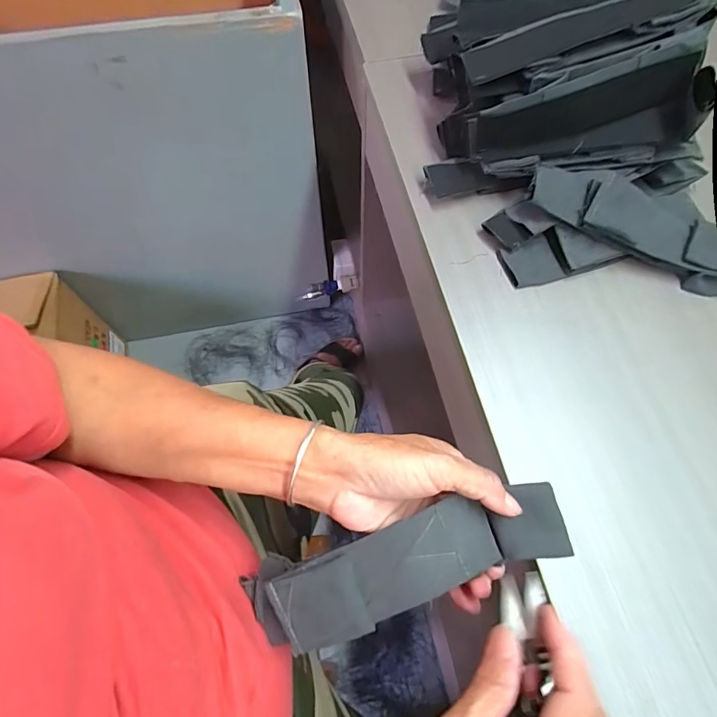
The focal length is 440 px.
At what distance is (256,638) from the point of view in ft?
0.924

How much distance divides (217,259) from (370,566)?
0.976m

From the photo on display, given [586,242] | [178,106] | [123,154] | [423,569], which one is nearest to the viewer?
[423,569]

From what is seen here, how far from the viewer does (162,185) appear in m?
0.881

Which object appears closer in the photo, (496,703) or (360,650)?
(496,703)

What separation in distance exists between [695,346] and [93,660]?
476 mm

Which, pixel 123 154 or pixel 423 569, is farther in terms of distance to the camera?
pixel 123 154

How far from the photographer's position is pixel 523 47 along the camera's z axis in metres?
0.384

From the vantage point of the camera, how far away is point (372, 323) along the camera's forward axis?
1.020m

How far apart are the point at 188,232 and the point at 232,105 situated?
1.158ft

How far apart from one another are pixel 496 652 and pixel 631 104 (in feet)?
1.448

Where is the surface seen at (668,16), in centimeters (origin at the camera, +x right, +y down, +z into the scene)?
(25.2, -27.8, 35.7)

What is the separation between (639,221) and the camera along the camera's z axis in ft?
1.258

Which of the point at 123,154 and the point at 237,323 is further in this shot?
the point at 237,323

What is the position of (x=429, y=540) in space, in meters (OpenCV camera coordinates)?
(0.042, 0.109, 0.263)

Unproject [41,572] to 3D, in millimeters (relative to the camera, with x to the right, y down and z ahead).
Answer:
(-123, 83, 170)

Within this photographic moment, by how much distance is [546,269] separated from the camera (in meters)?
0.404

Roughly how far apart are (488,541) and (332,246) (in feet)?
3.095

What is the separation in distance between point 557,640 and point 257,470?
0.609 ft

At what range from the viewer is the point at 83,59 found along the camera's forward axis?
599 mm

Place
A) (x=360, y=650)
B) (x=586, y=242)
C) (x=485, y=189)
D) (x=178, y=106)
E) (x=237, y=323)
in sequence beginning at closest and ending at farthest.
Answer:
(x=586, y=242) → (x=485, y=189) → (x=178, y=106) → (x=360, y=650) → (x=237, y=323)

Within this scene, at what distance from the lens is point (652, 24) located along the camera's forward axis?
359 millimetres

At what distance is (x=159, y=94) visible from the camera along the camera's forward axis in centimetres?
68.7
